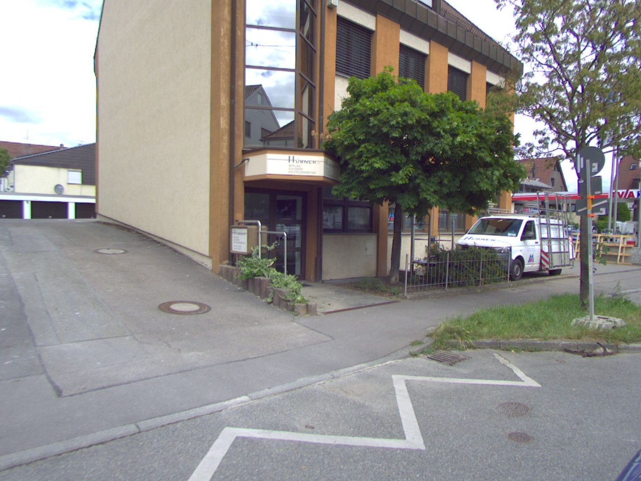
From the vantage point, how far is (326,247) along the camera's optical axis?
10.9 meters

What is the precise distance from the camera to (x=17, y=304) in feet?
18.9

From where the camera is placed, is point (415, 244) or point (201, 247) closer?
point (201, 247)

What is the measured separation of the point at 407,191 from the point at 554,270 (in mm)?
8737

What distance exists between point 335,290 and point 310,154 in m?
2.82

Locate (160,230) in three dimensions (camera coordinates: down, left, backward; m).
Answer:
(-0.27, 4.37, -11.55)

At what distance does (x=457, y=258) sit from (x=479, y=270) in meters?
1.04

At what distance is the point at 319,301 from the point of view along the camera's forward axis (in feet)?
26.2

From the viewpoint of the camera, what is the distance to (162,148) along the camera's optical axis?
1139 centimetres

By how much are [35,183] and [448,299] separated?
128 feet

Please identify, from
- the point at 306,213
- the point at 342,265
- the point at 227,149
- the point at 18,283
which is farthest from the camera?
the point at 342,265

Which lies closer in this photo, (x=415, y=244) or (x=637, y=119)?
(x=637, y=119)

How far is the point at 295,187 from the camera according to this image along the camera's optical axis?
10.1 metres

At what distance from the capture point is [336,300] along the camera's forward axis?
8.12 m

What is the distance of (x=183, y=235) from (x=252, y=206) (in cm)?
244

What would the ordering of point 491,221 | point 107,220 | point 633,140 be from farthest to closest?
point 107,220
point 491,221
point 633,140

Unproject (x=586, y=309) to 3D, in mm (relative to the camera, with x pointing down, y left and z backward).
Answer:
(1109, -4472, -7177)

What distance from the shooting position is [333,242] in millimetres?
11031

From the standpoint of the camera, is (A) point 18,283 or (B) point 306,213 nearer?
(A) point 18,283

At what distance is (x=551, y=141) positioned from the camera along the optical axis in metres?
8.45

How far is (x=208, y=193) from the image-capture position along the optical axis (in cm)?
926

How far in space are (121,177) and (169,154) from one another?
14.5 ft

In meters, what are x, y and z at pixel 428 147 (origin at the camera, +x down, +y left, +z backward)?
(-1.65, -1.99, -7.83)
